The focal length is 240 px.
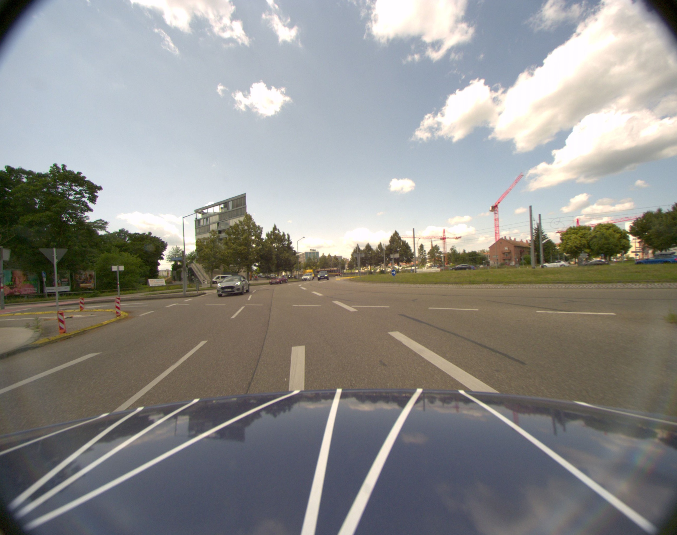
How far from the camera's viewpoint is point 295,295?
15.9 m

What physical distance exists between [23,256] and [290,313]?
3680 cm

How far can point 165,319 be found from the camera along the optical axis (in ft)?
32.6

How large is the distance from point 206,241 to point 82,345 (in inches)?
1309

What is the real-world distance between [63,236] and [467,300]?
139ft

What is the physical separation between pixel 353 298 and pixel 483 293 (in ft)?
21.0

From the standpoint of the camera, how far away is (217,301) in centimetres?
1539

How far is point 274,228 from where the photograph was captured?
52.6 meters

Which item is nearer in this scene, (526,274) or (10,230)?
(526,274)

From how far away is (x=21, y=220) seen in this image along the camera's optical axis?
26.8m

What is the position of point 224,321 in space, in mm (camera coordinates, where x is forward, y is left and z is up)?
(8799, 4272, -1889)

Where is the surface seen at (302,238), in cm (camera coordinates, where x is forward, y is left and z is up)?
(5663, 887, 753)

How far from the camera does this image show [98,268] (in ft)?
121

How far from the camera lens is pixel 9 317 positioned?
12883 millimetres

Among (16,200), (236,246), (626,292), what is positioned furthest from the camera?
(236,246)

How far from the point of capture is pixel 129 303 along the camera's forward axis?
17.2 metres

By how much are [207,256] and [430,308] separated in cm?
3341

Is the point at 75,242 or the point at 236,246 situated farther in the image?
the point at 236,246

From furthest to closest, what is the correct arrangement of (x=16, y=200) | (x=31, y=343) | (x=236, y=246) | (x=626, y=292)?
(x=236, y=246), (x=16, y=200), (x=626, y=292), (x=31, y=343)

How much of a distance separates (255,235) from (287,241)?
10.8 metres

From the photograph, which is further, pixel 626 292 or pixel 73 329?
pixel 626 292

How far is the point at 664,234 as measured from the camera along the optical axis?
4377cm

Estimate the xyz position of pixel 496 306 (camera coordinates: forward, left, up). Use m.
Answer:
(8.40, -5.52, -1.29)
